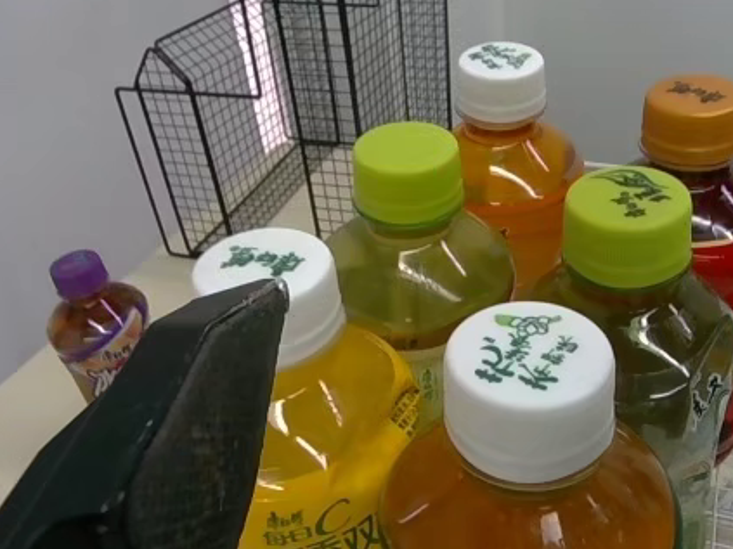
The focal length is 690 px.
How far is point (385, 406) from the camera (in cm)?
15.6
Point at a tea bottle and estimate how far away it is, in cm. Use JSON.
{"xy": [527, 513], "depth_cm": 12.3}
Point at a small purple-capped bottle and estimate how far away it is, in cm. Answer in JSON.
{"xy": [89, 322], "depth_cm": 42.0}
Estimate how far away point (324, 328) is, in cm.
14.5
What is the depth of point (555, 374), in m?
0.115
